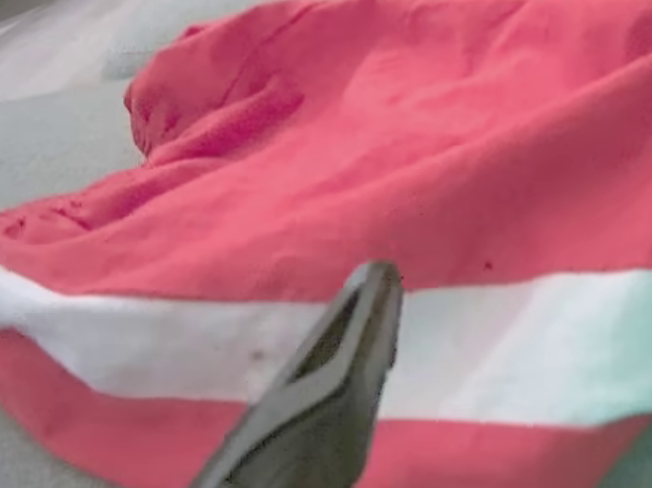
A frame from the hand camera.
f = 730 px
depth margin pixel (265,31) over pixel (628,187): 13.1 centimeters
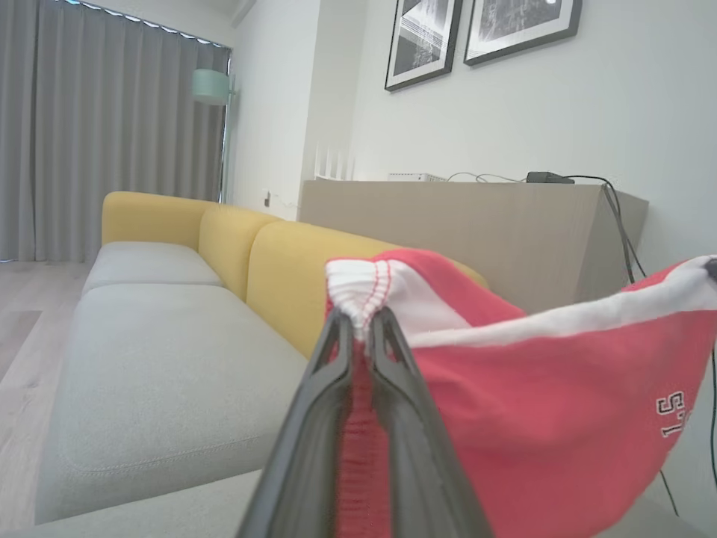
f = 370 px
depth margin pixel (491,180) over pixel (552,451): 105.8 centimeters
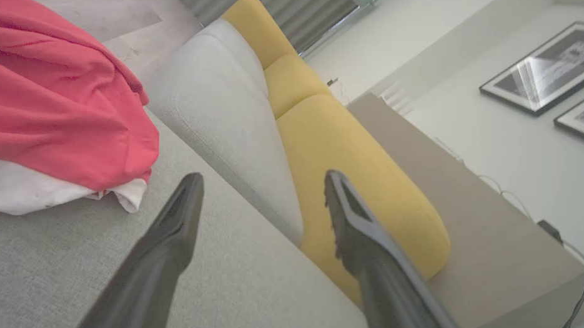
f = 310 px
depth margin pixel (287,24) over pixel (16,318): 305.5 centimeters
